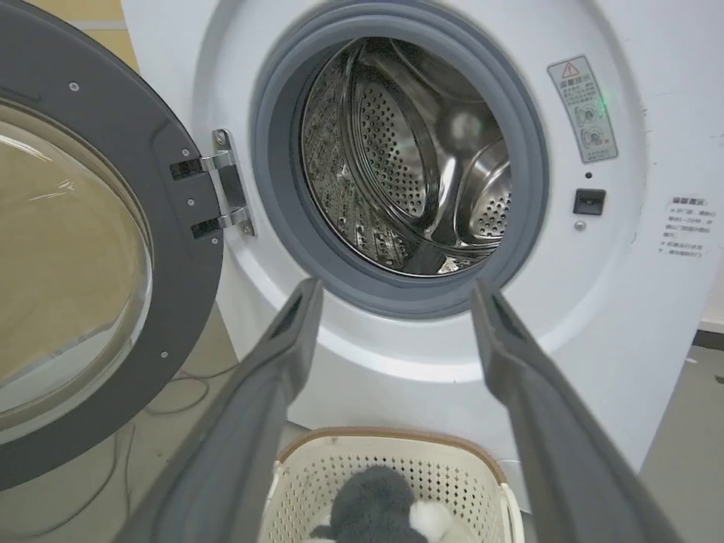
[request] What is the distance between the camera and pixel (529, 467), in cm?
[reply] 6.7 centimeters.
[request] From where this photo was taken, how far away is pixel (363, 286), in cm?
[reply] 49.3 centimeters.
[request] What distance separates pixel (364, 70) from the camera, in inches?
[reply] 27.6 inches.
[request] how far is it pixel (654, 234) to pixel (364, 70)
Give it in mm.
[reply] 606 millimeters.
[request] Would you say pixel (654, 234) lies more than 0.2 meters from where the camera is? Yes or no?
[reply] Yes.
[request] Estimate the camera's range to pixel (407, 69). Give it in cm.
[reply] 67.5 centimeters.
